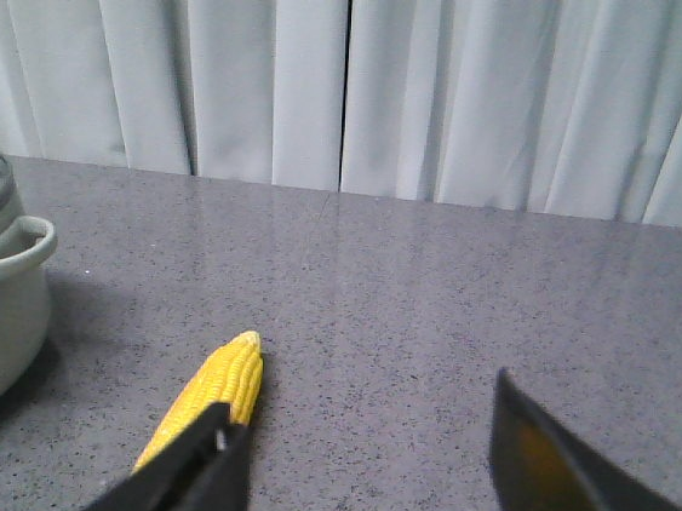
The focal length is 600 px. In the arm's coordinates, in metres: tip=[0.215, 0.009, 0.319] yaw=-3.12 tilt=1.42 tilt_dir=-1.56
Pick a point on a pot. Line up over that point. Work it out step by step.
Pot: pixel (12, 242)
Spot straight below the gripper: below the image
Offset right in the image ≈ -0.216 m
Offset up in the image ≈ 0.254 m
Image right, in the arm's axes = (cos(yaw), sin(yaw)) = (cos(-3.12), sin(-3.12)) = (-1.000, -0.022)
Image up, in the arm's axes = (-sin(yaw), cos(yaw)) = (0.022, -1.000)
Move = offset right · image right + offset up · image up = -0.216 · (-1.000, -0.022) + 0.254 · (0.022, -1.000) = (0.222, -0.249) m
New position = tip + move = (0.215, 0.009) + (0.222, -0.249) = (0.437, -0.240) m
Length of the move = √(0.222² + (-0.249)²) = 0.334 m
Lined up to begin with (within 0.02 m)? 0.334 ≥ 0.02, so no
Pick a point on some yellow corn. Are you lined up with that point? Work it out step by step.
Yellow corn: pixel (228, 378)
Spot straight below the gripper: below the image
Offset right in the image ≈ -0.081 m
Offset up in the image ≈ 0.220 m
Image right, in the arm's axes = (cos(yaw), sin(yaw)) = (cos(-3.12), sin(-3.12)) = (-1.000, -0.022)
Image up, in the arm's axes = (-sin(yaw), cos(yaw)) = (0.022, -1.000)
Move = offset right · image right + offset up · image up = -0.081 · (-1.000, -0.022) + 0.220 · (0.022, -1.000) = (0.086, -0.218) m
New position = tip + move = (0.215, 0.009) + (0.086, -0.218) = (0.301, -0.209) m
Length of the move = √(0.086² + (-0.218)²) = 0.234 m
Lined up (within 0.02 m)? 0.234 ≥ 0.02, so no
